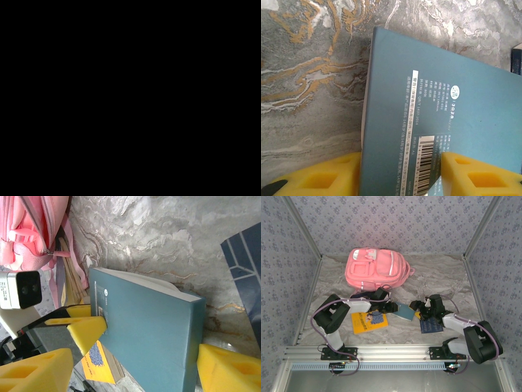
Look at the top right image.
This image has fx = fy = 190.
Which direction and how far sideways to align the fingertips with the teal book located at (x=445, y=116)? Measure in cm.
My estimate is 2.1 centimetres to the right.
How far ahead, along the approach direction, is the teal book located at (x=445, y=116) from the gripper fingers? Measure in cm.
0.9 centimetres forward.
